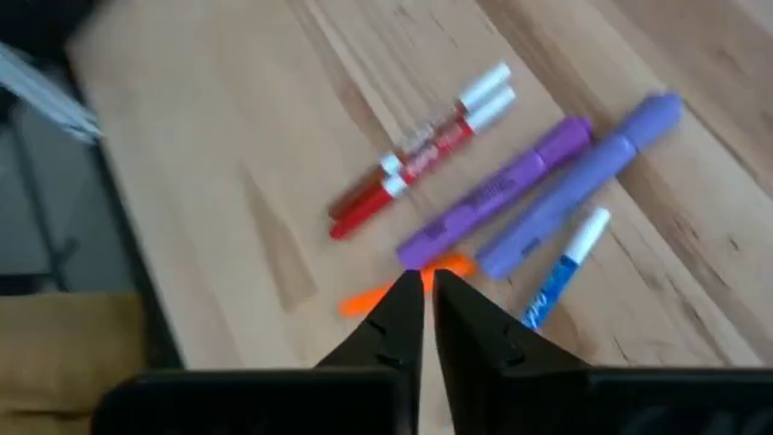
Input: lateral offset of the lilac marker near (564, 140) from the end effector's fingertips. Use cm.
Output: 7.5cm right to line up with the lilac marker near (564, 140).
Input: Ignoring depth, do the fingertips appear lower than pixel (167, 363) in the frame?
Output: No.
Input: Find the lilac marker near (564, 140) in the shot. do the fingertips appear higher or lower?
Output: In the shot, the fingertips appear lower than the lilac marker near (564, 140).
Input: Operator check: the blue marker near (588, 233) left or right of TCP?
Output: The answer is right.
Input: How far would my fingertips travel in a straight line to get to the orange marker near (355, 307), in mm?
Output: Looks like 144mm.
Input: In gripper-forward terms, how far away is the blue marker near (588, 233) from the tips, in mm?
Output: 86mm or so.
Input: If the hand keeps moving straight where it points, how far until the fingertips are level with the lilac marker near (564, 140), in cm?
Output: Still 10.1cm.
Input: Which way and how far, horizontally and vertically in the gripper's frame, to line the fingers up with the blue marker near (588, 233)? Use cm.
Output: In the tool frame, pointing the fingers straight at the blue marker near (588, 233) calls for a shift of 8.8cm right and 2.1cm down.
